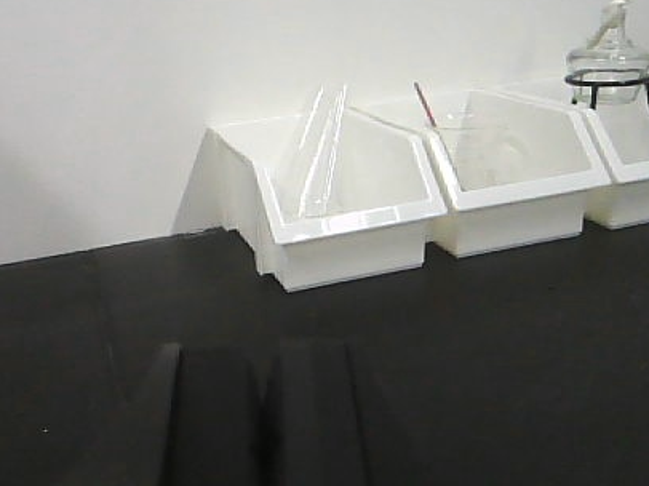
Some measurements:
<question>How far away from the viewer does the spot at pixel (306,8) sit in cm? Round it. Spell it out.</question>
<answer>eighty-one centimetres</answer>
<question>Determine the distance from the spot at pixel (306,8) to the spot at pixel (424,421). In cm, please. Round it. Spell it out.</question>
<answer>forty-eight centimetres</answer>
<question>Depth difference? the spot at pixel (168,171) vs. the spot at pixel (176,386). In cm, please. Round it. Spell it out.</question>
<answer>seventy-one centimetres</answer>
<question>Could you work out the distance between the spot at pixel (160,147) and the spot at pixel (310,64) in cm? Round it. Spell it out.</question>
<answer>eighteen centimetres</answer>
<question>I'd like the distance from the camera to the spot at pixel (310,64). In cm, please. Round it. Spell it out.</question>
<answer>eighty-three centimetres</answer>
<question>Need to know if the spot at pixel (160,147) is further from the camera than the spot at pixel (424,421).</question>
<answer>yes</answer>
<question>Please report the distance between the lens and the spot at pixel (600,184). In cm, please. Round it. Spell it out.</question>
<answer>seventy-one centimetres</answer>
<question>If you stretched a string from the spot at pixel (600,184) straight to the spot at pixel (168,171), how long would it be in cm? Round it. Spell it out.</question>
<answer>forty-one centimetres</answer>
